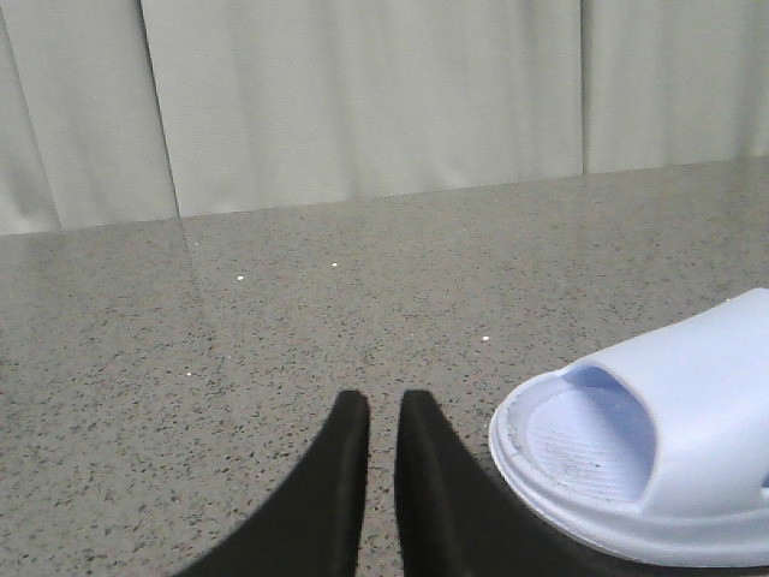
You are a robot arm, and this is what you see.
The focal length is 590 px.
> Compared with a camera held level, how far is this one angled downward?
24 degrees.
